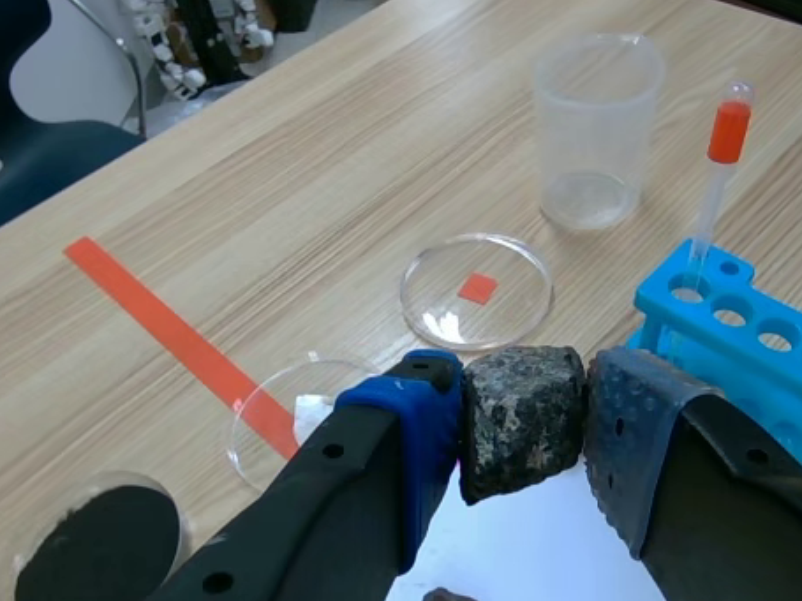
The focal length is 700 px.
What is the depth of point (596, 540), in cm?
32.6
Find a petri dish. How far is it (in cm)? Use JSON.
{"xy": [478, 291], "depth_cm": 42.5}
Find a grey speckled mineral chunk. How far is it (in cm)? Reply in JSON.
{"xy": [524, 392], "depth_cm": 13.7}
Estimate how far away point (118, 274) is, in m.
0.46
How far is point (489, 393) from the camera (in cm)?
13.7
